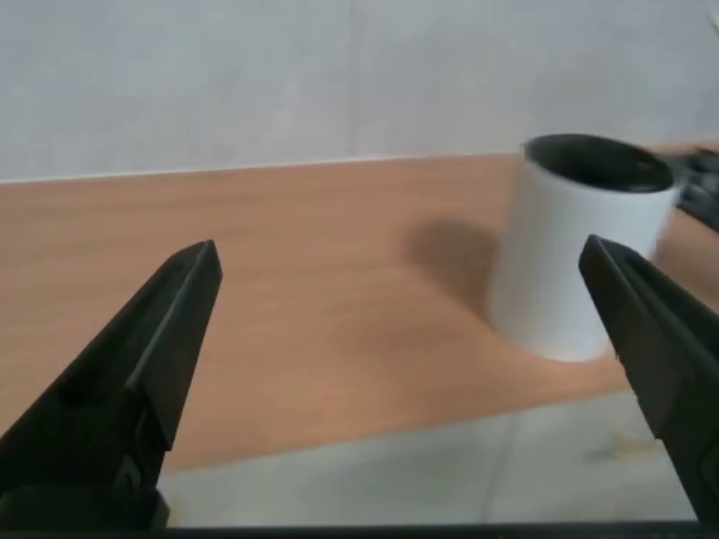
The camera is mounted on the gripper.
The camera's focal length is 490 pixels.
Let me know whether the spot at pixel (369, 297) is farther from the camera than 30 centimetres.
yes
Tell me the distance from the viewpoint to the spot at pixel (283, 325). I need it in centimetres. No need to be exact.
54 centimetres
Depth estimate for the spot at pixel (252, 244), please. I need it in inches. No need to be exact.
27 inches
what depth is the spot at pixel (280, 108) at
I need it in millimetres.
877 millimetres
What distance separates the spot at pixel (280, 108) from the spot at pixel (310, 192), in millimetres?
178 millimetres
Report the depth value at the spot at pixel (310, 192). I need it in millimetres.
826 millimetres
